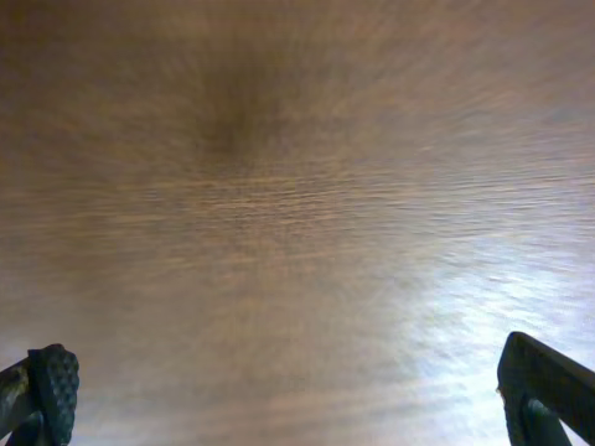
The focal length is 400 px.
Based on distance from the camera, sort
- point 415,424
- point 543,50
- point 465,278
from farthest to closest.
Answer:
point 415,424
point 465,278
point 543,50

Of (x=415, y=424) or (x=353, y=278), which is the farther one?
(x=415, y=424)

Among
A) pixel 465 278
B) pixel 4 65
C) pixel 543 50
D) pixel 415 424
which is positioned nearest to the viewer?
pixel 4 65

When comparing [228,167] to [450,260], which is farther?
[450,260]

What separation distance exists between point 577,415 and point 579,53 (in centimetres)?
12.5

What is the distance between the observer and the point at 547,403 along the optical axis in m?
0.078

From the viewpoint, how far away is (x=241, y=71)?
12.8 centimetres

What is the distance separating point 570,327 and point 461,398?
5.6 centimetres

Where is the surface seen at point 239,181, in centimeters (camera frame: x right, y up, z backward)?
(-2.0, 1.4, -13.9)

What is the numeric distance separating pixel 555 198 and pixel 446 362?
7.9cm

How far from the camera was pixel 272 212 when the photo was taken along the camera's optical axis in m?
0.144

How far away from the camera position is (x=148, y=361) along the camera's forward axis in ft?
0.512

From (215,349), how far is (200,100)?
95 millimetres

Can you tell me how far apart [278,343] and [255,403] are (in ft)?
0.101

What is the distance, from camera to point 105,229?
0.451 feet

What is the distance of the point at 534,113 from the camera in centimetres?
14.6

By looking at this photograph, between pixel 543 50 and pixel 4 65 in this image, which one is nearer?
pixel 4 65

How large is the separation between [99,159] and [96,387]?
0.304ft

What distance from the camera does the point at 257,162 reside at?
0.451 feet

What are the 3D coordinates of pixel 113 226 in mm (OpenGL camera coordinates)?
(-64, -1, -137)

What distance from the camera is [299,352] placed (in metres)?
0.164

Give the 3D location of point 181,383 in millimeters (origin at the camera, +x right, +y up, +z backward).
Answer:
(-47, -66, -161)

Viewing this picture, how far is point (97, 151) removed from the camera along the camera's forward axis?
0.423ft
